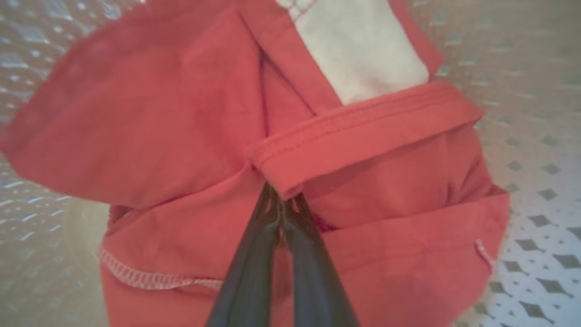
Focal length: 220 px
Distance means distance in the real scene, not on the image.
line length point (83,271) to point (52,246):
3 centimetres.
point (91,255) z-depth:
15 centimetres.
point (52,246) distance to camera:
13 centimetres.
point (78,239) distance to camera:
15 centimetres.
